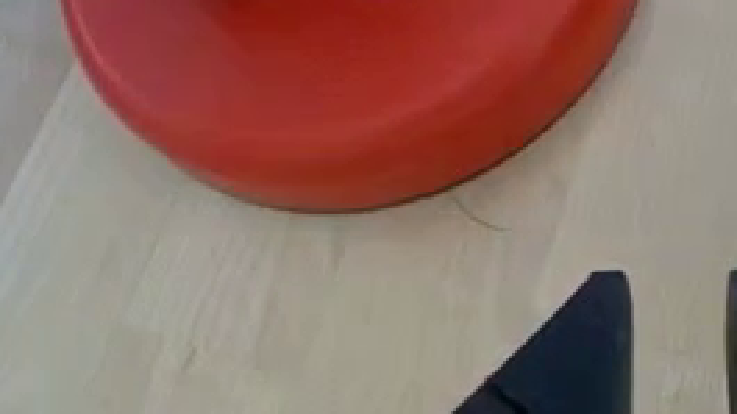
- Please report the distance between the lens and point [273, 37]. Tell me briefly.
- 20.7 cm.
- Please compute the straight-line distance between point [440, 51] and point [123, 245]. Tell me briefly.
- Around 9.4 cm.
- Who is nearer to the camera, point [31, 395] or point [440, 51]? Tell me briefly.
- Closer: point [440, 51]
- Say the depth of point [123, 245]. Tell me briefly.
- I'd say 23.5 cm.
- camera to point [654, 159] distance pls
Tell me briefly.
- Maybe 19.3 cm.
